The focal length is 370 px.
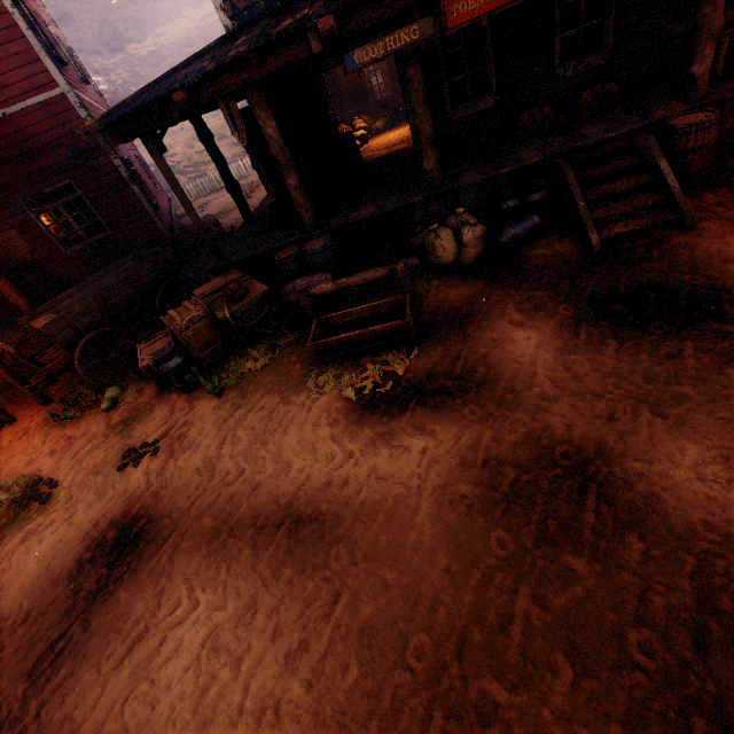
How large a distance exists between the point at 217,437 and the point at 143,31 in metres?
60.9

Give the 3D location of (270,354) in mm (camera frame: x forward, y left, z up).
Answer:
(6195, 1636, 203)

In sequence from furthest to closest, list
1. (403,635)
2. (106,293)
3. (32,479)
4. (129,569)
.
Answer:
(106,293) → (32,479) → (129,569) → (403,635)

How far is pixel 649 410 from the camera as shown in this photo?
3.33 metres

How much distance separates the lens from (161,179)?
27141 millimetres

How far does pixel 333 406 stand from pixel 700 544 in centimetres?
362

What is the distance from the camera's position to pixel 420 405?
4297 millimetres

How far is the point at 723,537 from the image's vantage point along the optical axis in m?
2.50

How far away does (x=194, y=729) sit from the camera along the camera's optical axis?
268 cm

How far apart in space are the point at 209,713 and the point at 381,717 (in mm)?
1337

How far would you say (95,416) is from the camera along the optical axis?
263 inches

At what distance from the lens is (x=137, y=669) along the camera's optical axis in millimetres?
3133

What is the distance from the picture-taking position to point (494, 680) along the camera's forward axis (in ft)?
7.66

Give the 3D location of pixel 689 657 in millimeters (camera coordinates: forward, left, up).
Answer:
(2135, -1878, -1691)

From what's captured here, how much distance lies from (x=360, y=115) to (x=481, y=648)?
16.3 m

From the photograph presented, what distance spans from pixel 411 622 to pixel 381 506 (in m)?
0.98

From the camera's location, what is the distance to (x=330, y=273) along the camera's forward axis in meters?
6.50

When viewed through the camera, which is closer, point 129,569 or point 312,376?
point 129,569

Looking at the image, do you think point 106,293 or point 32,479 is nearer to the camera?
point 32,479

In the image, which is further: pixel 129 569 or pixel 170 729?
pixel 129 569

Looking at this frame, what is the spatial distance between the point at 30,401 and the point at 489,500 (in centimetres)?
1001

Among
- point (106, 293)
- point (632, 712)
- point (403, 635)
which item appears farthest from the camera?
point (106, 293)

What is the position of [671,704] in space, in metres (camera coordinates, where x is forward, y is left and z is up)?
(2.03, -1.69, -1.87)
